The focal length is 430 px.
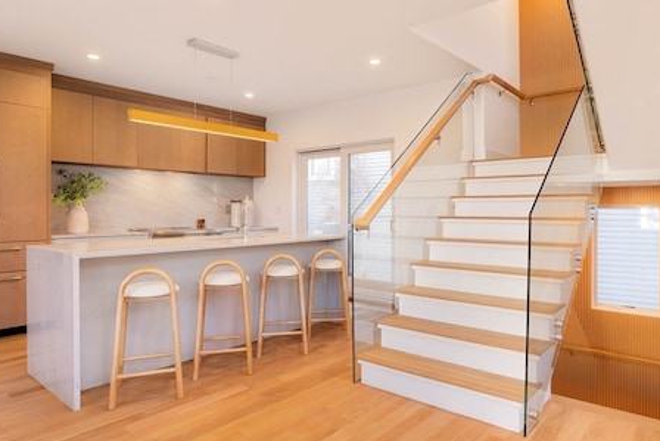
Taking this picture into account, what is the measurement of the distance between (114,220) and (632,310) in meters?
6.55

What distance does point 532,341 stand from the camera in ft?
8.03

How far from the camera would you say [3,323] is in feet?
14.3

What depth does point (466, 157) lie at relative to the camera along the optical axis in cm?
462

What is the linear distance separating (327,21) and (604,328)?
4.75m

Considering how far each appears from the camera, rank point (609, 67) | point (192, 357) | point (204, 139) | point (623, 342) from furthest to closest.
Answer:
1. point (204, 139)
2. point (623, 342)
3. point (192, 357)
4. point (609, 67)

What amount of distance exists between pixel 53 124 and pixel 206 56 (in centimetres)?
197

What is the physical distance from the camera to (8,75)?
436 centimetres

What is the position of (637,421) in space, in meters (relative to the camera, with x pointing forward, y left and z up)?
(2.37, -1.76, -1.15)

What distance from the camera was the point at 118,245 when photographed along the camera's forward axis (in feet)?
10.6

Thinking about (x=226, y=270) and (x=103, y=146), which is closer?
(x=226, y=270)

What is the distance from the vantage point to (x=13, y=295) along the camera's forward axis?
14.5 ft

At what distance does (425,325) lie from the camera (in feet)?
10.4

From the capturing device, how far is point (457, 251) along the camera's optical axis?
3705 mm

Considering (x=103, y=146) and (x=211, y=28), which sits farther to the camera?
(x=103, y=146)

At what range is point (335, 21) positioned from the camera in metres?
3.52

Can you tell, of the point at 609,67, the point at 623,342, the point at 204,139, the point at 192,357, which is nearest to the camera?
the point at 609,67

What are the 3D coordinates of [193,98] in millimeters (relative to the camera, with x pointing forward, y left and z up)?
(5939, 1805, 1636)

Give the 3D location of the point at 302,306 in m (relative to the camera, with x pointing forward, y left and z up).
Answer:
(3.68, 0.22, -0.72)

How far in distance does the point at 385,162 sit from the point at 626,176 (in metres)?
2.71

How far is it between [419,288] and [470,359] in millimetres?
849

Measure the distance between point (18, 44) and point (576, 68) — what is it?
5.96m
